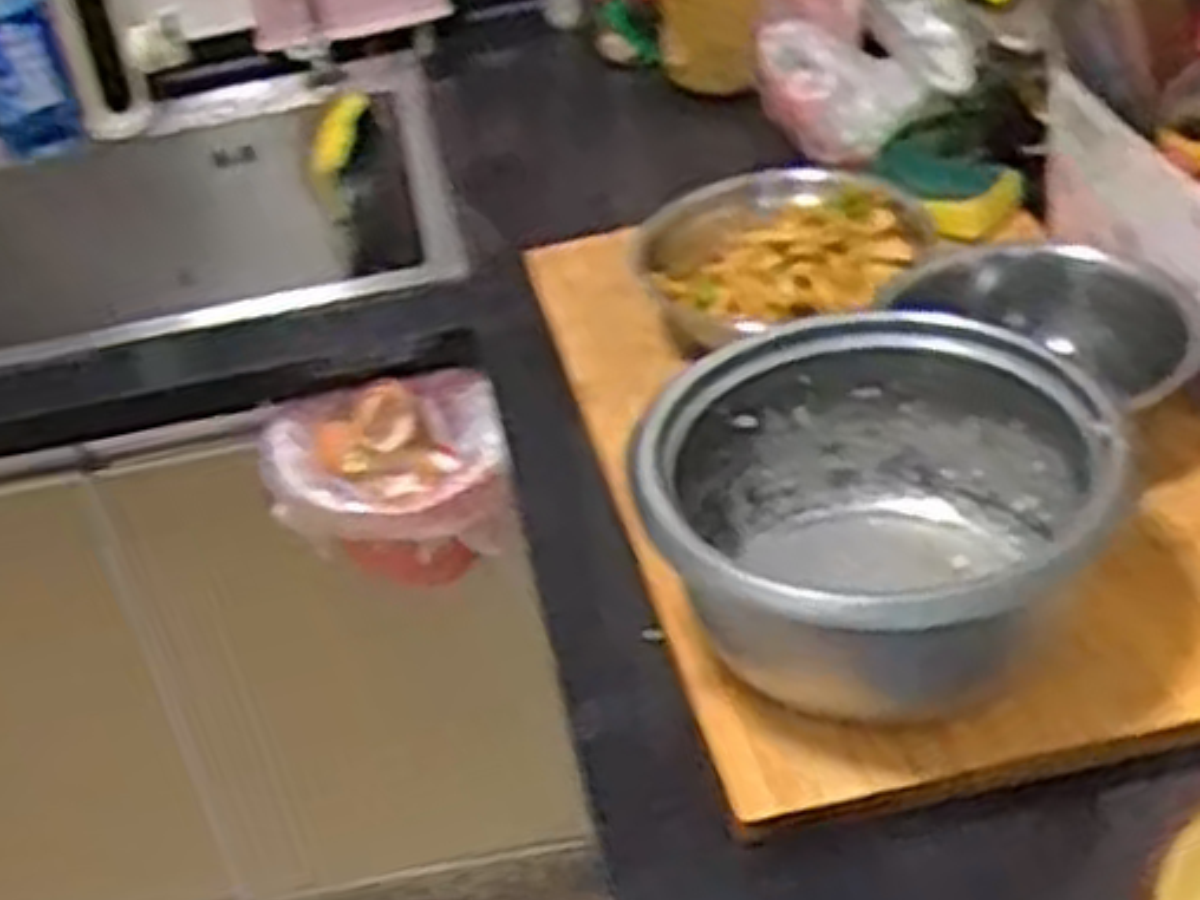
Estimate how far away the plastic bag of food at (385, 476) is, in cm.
118.5
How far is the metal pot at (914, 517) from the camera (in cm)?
81.8
